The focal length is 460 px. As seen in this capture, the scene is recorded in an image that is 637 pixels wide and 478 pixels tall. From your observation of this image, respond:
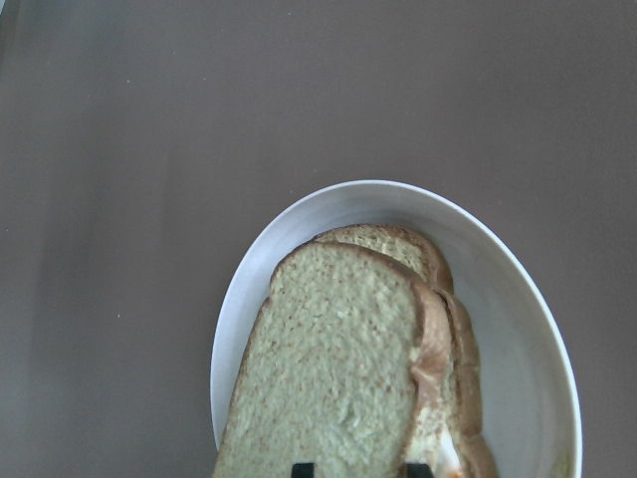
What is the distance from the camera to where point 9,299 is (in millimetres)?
641

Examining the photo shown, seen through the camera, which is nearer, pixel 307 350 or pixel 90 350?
pixel 307 350

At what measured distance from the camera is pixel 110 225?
457 mm

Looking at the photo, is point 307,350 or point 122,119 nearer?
point 307,350

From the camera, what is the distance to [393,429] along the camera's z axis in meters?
0.179

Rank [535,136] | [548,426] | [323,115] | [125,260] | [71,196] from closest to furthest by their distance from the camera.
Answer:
[548,426] → [535,136] → [323,115] → [125,260] → [71,196]

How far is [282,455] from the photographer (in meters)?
0.206

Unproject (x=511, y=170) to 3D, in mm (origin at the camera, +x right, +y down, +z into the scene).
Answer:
(85, -30, 204)

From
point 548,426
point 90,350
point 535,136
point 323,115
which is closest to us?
point 548,426

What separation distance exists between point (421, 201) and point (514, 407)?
0.306 ft

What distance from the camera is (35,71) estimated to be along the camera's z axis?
2.238ft

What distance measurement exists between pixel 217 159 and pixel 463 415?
9.88 inches

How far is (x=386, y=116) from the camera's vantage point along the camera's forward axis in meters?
0.252

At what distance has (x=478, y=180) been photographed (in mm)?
213

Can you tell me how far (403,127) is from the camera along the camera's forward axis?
0.243 m

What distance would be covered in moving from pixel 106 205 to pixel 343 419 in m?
0.375

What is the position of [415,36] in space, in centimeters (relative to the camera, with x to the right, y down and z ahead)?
(5.1, -10.7, 24.5)

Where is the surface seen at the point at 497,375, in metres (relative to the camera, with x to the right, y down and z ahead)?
(0.074, 0.058, 0.192)

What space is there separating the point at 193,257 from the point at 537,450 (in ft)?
0.871

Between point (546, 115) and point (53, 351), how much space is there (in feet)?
1.777

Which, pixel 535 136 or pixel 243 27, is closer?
pixel 535 136

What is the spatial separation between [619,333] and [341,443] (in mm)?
115

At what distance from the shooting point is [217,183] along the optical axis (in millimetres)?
347
